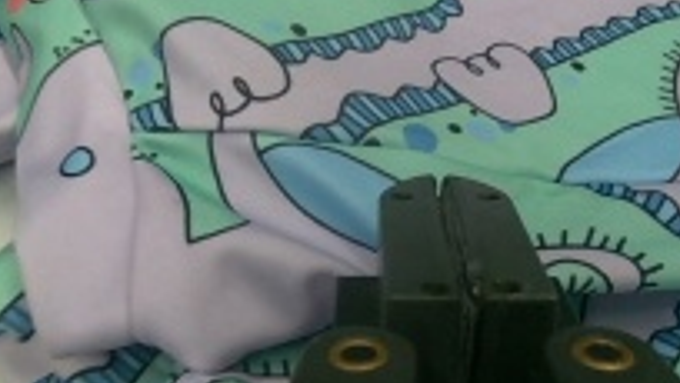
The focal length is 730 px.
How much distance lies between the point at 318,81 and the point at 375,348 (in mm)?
80

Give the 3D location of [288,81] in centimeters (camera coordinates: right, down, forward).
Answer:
(-1.0, -2.1, 13.9)

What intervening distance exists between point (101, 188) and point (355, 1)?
0.074 metres

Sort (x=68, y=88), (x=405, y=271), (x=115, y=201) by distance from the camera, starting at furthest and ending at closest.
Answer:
(x=68, y=88), (x=115, y=201), (x=405, y=271)

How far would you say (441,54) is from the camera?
0.504 feet

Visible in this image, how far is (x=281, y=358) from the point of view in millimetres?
102

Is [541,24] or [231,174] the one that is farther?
[541,24]

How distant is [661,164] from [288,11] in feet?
0.265

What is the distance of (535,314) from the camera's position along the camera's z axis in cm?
7.4

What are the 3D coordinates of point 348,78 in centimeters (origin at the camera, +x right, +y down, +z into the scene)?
(0.2, -2.3, 14.5)

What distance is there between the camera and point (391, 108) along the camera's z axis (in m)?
0.144

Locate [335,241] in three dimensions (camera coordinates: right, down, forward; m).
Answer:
(-0.001, 0.007, 0.104)

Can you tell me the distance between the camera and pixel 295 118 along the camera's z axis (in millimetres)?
136

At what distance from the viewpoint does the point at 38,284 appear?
0.097 meters

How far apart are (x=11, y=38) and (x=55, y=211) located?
0.064 m

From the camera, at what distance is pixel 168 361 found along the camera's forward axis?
0.101 metres

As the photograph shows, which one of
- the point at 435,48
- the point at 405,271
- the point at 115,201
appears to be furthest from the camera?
the point at 435,48

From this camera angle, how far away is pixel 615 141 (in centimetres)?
14.5

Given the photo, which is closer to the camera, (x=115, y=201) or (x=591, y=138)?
(x=115, y=201)

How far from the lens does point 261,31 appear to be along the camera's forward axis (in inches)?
5.59

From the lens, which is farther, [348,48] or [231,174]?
[348,48]

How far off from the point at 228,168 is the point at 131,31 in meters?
0.046
